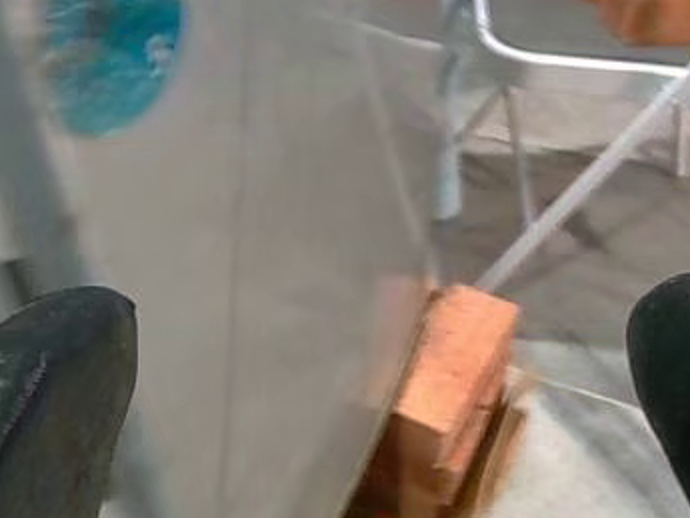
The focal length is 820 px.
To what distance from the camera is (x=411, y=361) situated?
2.796 ft

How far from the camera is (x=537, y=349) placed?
111.7 centimetres

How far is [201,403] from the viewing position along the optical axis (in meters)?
0.42

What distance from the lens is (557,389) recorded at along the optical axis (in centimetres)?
106.5

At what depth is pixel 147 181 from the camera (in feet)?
1.08

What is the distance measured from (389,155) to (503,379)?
0.40 metres

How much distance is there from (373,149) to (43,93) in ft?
1.16

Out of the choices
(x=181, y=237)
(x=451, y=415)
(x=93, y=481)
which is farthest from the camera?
(x=451, y=415)

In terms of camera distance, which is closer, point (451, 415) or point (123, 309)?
point (123, 309)

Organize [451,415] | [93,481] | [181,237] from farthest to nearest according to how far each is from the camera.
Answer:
1. [451,415]
2. [181,237]
3. [93,481]

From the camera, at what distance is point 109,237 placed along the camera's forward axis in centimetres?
31.6

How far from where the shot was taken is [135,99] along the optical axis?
1.016 feet

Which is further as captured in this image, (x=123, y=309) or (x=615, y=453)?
(x=615, y=453)

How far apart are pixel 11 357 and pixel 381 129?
0.55 meters

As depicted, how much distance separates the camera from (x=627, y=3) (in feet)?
3.05

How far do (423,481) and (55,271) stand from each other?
2.004 ft

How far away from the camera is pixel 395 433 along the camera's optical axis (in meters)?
0.81

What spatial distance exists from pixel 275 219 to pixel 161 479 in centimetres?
14.9

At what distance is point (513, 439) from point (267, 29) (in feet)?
2.41

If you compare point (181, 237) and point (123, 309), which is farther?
point (181, 237)

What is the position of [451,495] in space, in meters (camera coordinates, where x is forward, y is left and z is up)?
(0.853, -0.111, -0.250)

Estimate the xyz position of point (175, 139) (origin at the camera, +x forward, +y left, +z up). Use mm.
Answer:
(340, 71, 50)

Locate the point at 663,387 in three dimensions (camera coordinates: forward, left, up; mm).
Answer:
(95, -37, -15)
